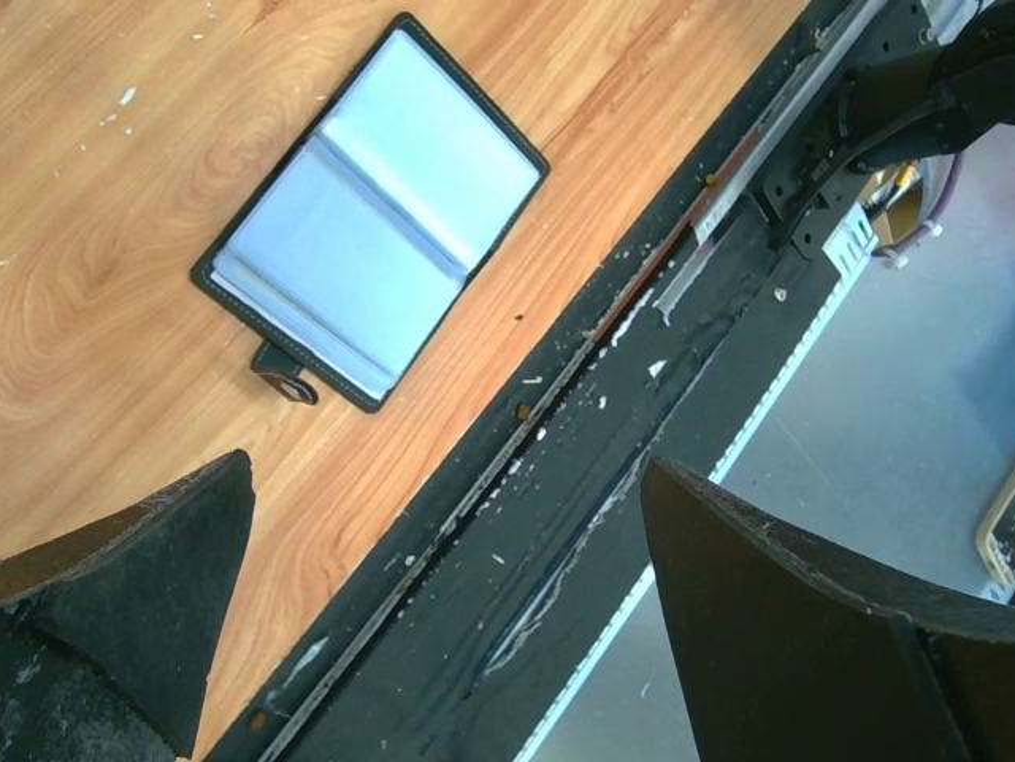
Could a parallel gripper set to 4.2 cm close around the black bifold card holder at (344, 257)?
Answer: nope
Tell me the actual length of the black bifold card holder at (344, 257). In centimetres, please.
Answer: 17.0 cm
How far away from the viewer does the black bifold card holder at (344, 257) sit, in centimetres?
Answer: 30.4 cm
